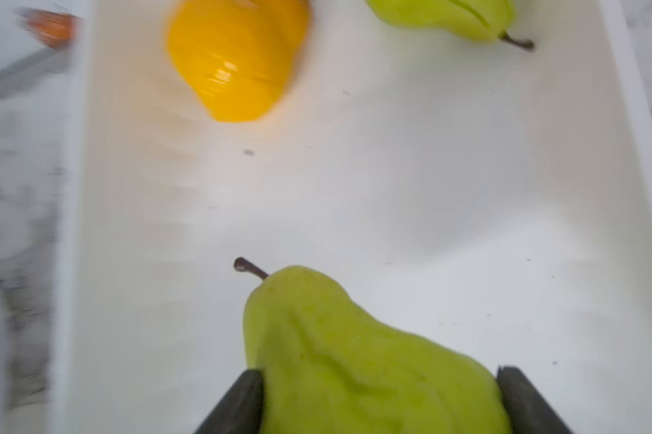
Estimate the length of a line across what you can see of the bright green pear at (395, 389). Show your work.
Real span ~ 5.1 cm
Edge pixels: (265, 389), (498, 389)
Span in pixels = 498 - 265 = 233 px
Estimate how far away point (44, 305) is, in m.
0.254
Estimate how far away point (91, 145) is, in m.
0.178
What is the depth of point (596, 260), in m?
0.174
